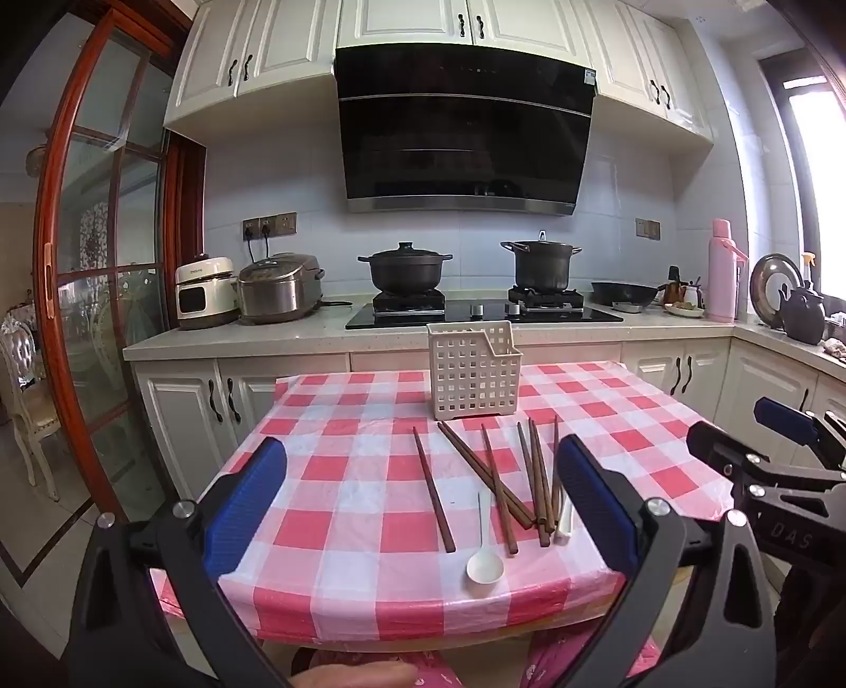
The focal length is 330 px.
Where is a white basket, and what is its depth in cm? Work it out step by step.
Pixel: (474, 359)
Opposite edges: (430, 372), (519, 367)
Size in pixels = √((519 − 430)² + (372 − 367)²) = 89 px
Real size ≈ 14.4 cm
Distance from the camera = focal length × real size ÷ size in pixels = 330 × 14.4 ÷ 89 = 53.4 cm
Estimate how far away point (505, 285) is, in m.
1.328
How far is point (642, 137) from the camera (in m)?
1.062
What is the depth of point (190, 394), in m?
0.779
